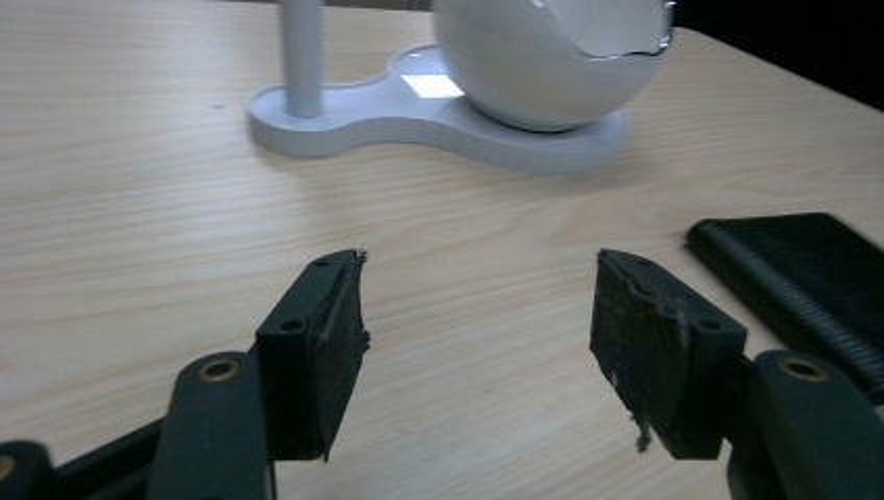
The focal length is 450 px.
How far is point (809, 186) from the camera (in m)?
0.340
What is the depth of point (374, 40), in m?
0.381
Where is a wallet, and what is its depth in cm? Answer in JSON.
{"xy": [799, 265], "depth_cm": 21.3}
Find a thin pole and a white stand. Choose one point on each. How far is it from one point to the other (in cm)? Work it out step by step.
Thin pole: pixel (297, 36), depth: about 21.3 cm
White stand: pixel (313, 119), depth: about 23.5 cm
Difference across the image: about 3.4 cm
Depth difference = 23.5 - 21.3 = 2.2 cm
Straight-line distance = sqrt(difference across the image^2 + depth difference^2) = sqrt(3.4^2 + 2.2^2) = 4.0 cm
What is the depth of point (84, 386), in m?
0.122
